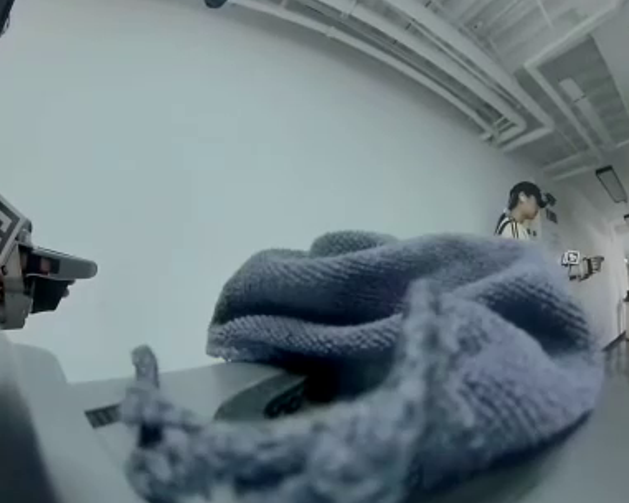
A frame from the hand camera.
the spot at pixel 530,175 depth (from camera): 1.7 metres
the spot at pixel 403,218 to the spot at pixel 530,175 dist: 1.8 metres
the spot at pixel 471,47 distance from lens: 0.9 metres
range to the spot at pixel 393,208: 1.2 metres
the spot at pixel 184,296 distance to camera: 0.9 metres
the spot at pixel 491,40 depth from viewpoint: 1.0 metres
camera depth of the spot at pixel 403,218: 1.2 metres
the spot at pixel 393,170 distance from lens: 1.2 metres
